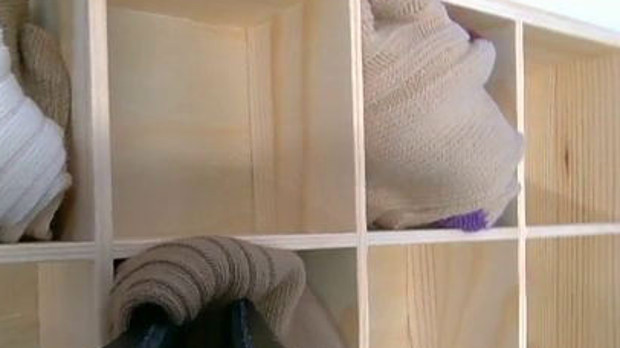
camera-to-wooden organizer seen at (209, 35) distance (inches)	7.8
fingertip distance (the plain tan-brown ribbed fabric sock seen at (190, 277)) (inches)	0.8
